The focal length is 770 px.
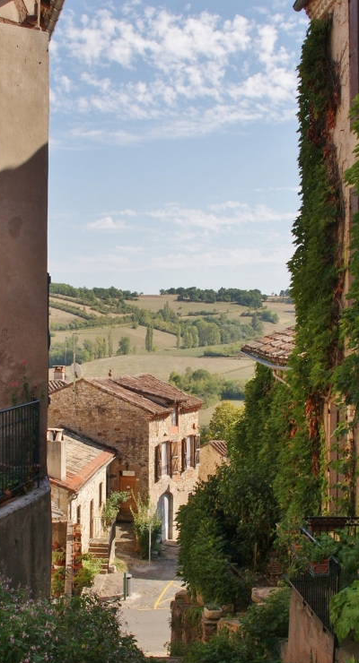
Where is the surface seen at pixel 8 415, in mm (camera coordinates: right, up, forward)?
(-2279, -1122, 10137)

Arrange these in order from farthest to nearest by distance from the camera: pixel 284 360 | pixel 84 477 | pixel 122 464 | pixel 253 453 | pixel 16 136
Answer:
1. pixel 122 464
2. pixel 84 477
3. pixel 253 453
4. pixel 284 360
5. pixel 16 136

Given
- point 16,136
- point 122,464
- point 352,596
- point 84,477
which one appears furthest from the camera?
point 122,464

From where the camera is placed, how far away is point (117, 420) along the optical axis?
3450 cm

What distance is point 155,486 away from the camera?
1384 inches

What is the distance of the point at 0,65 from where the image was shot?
1068 centimetres

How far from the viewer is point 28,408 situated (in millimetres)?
10800

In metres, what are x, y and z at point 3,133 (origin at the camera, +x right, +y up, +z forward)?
(-2.43, 2.71, 10.70)

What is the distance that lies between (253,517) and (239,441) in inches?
118

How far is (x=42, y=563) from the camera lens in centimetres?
1006

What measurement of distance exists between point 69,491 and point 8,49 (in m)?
15.3

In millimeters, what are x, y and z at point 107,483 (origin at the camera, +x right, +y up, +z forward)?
(-3222, -6792, 33860)

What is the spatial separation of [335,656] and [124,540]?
27228mm

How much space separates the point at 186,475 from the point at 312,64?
1193 inches

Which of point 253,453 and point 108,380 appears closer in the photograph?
point 253,453

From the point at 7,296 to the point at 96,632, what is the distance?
473 cm

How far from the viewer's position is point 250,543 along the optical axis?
14639 mm

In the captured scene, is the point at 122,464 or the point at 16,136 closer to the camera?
the point at 16,136

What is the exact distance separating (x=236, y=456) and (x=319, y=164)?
25.4 ft

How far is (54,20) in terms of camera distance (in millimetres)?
12449

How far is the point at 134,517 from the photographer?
109 feet

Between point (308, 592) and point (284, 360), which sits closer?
point (308, 592)

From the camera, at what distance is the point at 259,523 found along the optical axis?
14.4 m
